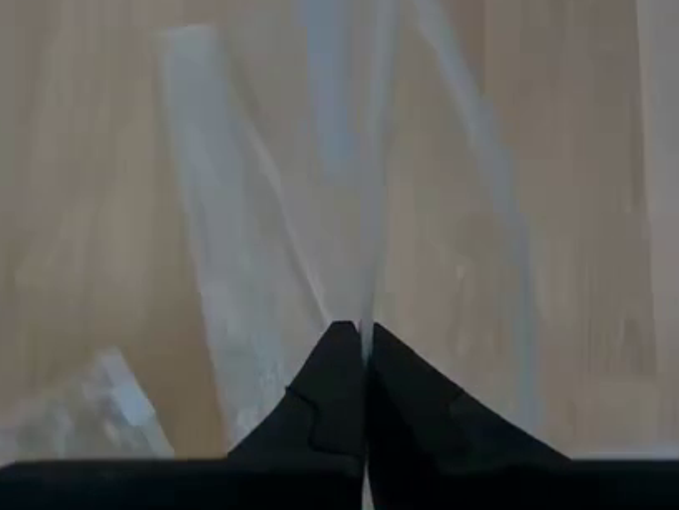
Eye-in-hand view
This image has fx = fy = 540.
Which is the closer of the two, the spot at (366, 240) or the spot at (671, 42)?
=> The spot at (366, 240) is the nearer one.
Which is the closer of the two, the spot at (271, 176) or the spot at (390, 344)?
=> The spot at (390, 344) is the nearer one.
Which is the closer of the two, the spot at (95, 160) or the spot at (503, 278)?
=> The spot at (95, 160) is the nearer one.
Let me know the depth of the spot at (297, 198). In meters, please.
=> Close to 0.199 m.
